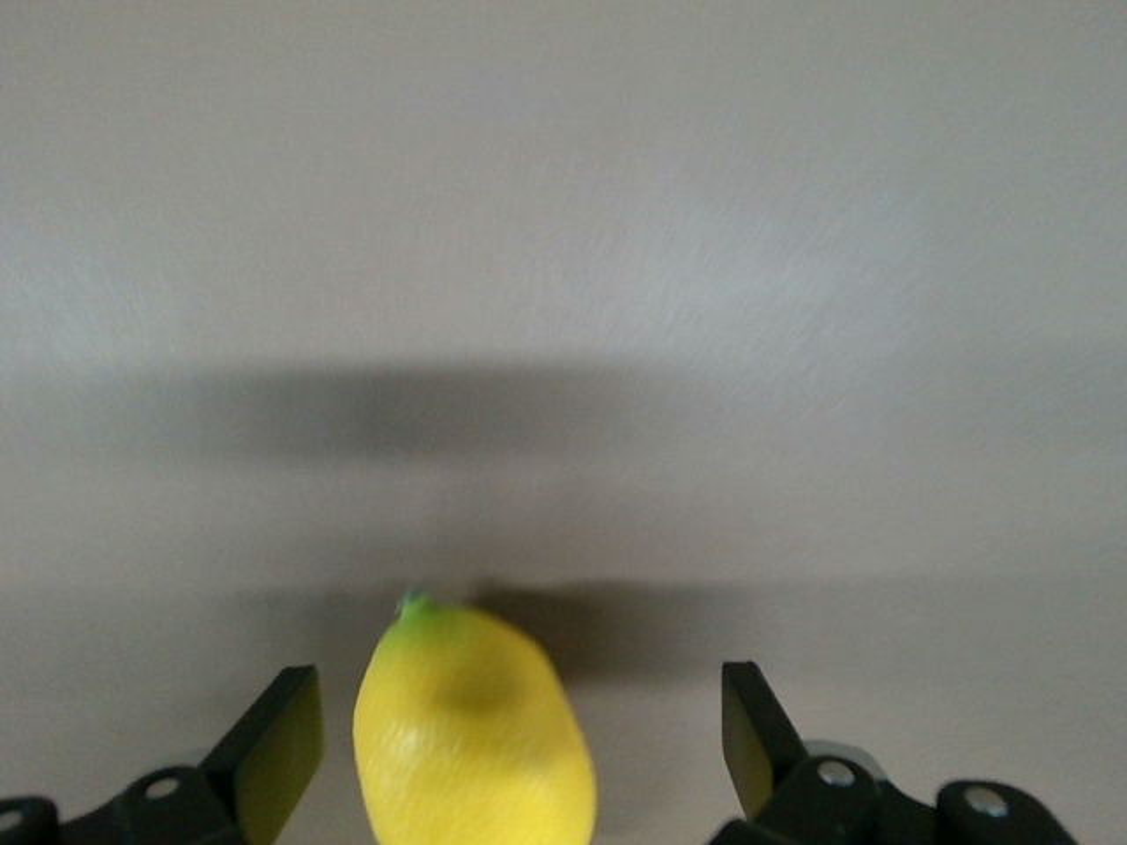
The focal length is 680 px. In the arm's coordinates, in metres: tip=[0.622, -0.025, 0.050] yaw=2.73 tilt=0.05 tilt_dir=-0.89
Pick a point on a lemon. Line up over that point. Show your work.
Lemon: pixel (471, 749)
Where the gripper would land: (529, 642)
Offset right in the image ≈ -0.011 m
Offset up in the image ≈ -0.015 m
Image right, in the arm's axes = (cos(yaw), sin(yaw)) = (cos(2.73), sin(2.73)) = (-0.916, 0.400)
Image up, in the arm's axes = (-sin(yaw), cos(yaw)) = (-0.400, -0.916)
Move = offset right × image right + offset up × image up = -0.011 × (-0.916, 0.400) + (-0.015) × (-0.400, -0.916) = (0.016, 0.009) m
New position = tip + move = (0.622, -0.025) + (0.016, 0.009) = (0.638, -0.016) m
Length of the move = √(0.016² + 0.009²) = 0.018 m
Lined up to begin with (within 0.02 m)? 0.018 < 0.02, so yes
